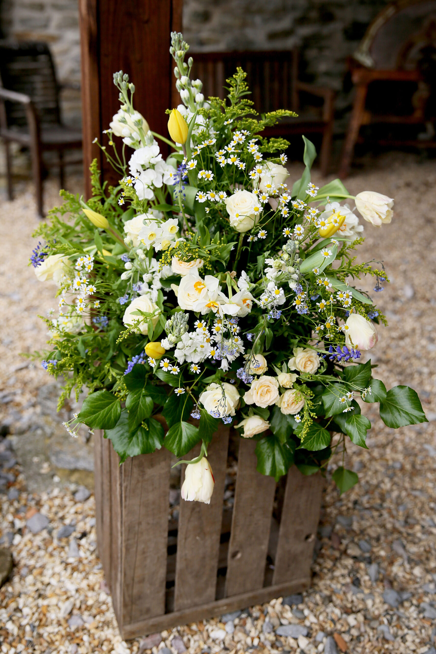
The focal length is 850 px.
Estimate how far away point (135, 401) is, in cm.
134.5
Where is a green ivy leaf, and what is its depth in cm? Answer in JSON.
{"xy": [401, 407], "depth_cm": 138.9}
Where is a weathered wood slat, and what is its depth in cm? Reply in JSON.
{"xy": [214, 608], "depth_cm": 166.5}
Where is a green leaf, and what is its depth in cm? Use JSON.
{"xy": [135, 437], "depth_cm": 138.6}
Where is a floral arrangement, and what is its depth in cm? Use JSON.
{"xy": [218, 294], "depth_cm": 127.5}
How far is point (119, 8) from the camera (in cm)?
157.1
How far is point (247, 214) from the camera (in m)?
1.290
